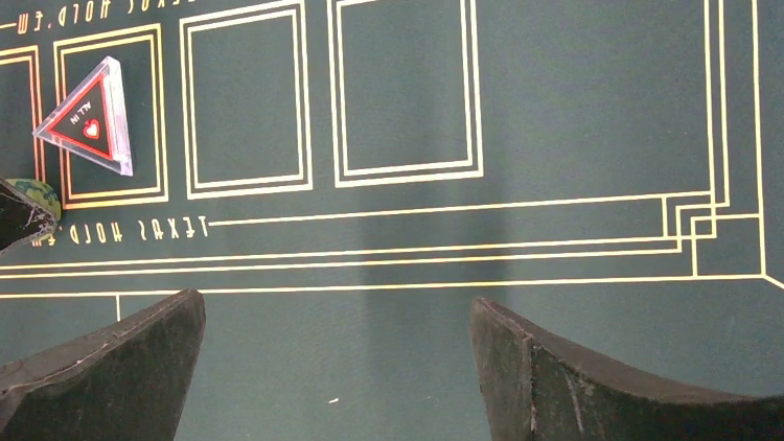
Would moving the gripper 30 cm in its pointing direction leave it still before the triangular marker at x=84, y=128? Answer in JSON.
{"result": false}

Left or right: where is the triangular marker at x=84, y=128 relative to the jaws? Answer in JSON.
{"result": "left"}

